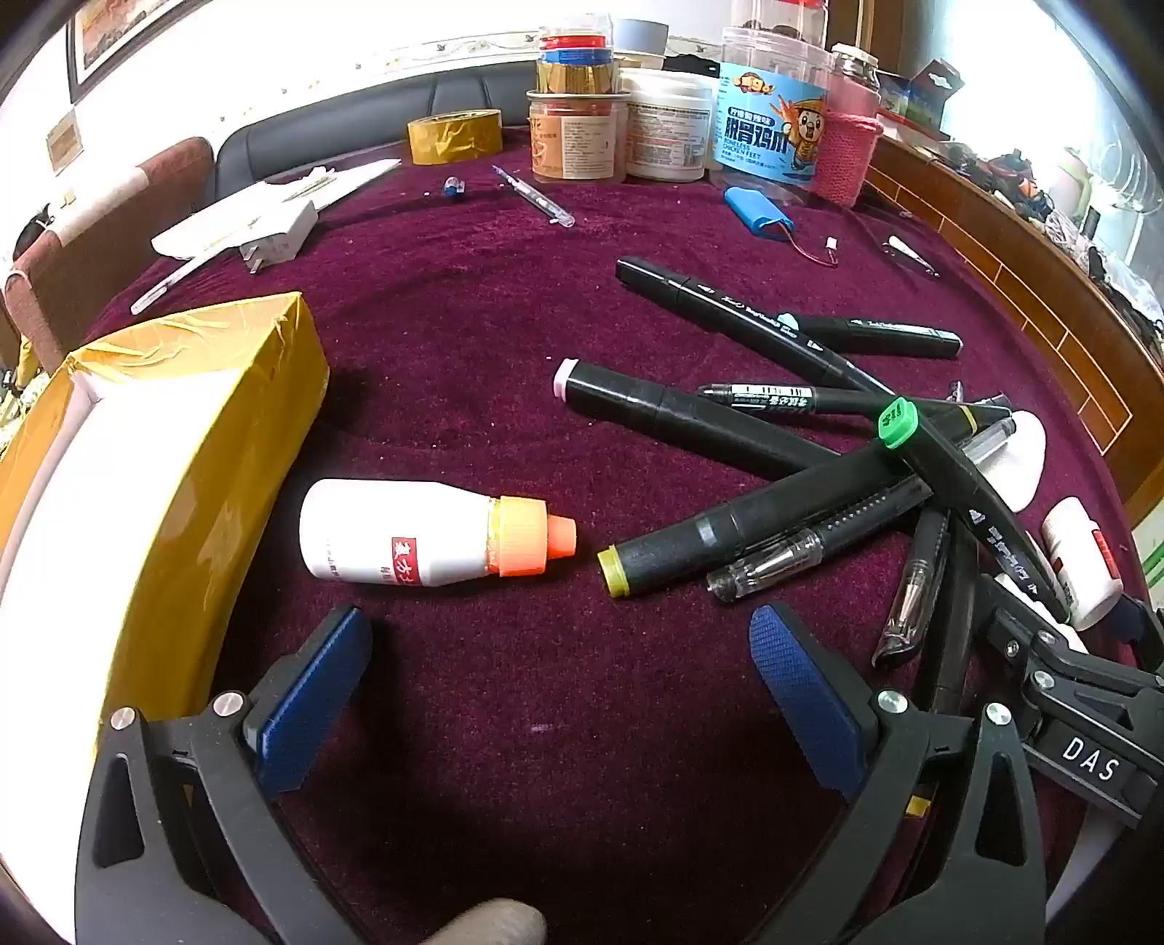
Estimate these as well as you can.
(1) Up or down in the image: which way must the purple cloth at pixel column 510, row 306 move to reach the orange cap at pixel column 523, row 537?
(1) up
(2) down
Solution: 2
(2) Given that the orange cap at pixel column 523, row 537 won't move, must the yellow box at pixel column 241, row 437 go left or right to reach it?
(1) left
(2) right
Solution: 2
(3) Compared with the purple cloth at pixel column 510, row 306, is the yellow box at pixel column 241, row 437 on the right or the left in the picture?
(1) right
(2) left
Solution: 2
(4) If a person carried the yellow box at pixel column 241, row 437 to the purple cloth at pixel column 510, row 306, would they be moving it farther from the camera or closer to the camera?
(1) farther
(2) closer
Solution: 1
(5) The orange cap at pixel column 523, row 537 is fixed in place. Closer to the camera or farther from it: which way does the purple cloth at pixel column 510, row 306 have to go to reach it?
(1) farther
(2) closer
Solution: 2
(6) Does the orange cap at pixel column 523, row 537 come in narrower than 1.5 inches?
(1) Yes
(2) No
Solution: 1
